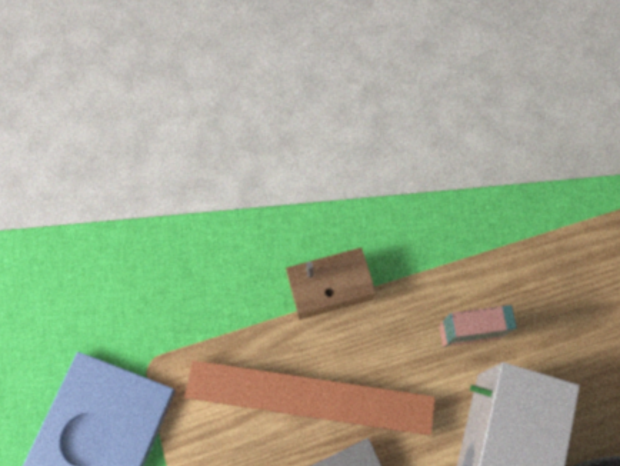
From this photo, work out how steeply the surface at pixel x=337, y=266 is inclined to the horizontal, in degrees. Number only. 0
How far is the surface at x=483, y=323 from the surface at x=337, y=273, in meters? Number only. 0.117
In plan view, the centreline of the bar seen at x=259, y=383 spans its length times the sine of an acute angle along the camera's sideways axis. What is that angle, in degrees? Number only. 76
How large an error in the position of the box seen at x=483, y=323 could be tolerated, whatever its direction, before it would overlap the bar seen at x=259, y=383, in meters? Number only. 0.040
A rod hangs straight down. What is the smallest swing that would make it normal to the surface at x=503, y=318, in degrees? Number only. 0
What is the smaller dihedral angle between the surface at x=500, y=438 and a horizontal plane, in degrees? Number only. 0
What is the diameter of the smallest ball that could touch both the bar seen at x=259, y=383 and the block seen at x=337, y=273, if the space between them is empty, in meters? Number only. 0.044
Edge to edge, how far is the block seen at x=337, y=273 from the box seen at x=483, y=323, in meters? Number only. 0.056
